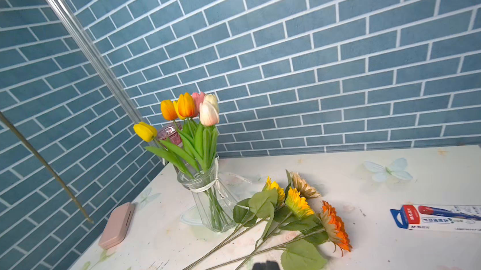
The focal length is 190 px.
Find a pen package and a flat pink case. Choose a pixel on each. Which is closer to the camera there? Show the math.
Pen package: pixel (459, 218), depth ≈ 37.3 cm
Flat pink case: pixel (116, 225), depth ≈ 63.6 cm
Compare the depths: 37.3 < 63.6
Closer: pen package
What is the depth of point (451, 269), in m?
0.330
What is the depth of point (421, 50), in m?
0.436
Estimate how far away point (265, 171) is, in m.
0.667
